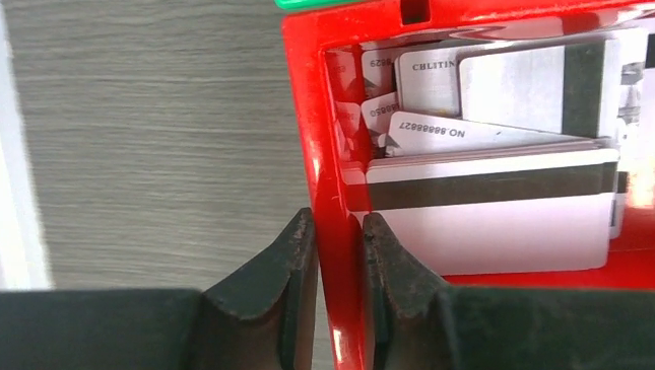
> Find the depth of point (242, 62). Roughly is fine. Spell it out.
One hundred ninety-five millimetres
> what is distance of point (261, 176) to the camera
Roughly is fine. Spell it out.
Two hundred nine millimetres
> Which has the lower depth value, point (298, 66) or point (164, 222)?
Point (298, 66)
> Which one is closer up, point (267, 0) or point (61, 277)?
Point (267, 0)
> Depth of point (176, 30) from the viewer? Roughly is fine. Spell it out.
One hundred ninety-seven millimetres
